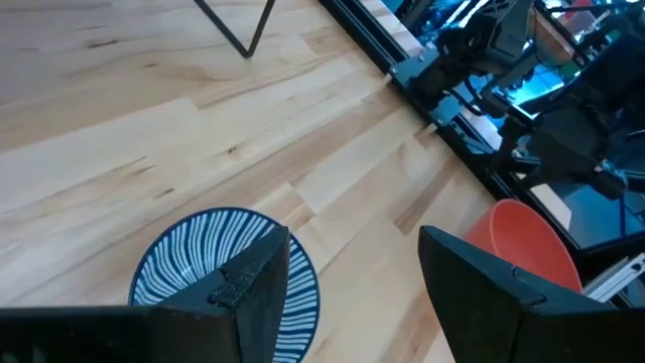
- required lateral move for the blue-white patterned bowl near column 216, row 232: left
- forward gripper travel left to the blue-white patterned bowl: 0.115 m
